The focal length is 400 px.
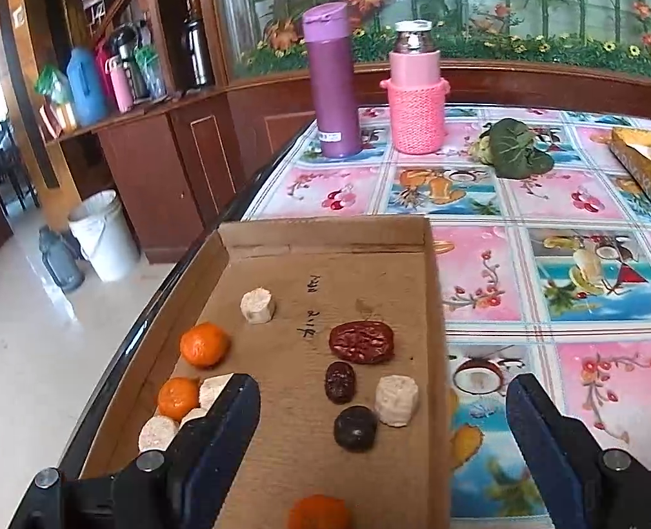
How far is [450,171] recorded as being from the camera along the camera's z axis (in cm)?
47.8

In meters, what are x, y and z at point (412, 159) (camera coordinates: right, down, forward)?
(0.117, -0.144, 0.521)

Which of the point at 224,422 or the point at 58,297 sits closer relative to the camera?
the point at 224,422

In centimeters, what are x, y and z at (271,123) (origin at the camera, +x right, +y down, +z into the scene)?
(-21.9, -53.8, 145.2)

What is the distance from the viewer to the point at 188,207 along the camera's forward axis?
1.587 metres

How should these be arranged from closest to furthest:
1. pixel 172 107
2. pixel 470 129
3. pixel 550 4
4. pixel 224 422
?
pixel 224 422, pixel 470 129, pixel 550 4, pixel 172 107

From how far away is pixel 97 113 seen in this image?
1.450m

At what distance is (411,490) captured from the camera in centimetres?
18.6

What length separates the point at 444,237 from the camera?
14.40 inches

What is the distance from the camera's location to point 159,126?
1.365 m

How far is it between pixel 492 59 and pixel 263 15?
857 mm

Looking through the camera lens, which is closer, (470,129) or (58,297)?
(470,129)

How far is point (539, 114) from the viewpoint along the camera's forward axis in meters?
0.572

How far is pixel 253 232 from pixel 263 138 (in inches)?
48.33

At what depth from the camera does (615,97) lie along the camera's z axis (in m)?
1.042

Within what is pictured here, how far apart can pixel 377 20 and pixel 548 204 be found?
1.163 metres

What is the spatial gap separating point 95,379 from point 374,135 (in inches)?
53.83

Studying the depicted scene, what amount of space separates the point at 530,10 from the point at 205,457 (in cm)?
153.7

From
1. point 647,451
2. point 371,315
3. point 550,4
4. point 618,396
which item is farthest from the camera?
point 550,4

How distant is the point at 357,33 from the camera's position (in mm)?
1252

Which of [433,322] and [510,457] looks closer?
[510,457]

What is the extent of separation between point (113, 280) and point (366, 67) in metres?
1.530

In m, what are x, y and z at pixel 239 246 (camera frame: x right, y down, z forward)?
(-0.086, -0.018, 0.387)
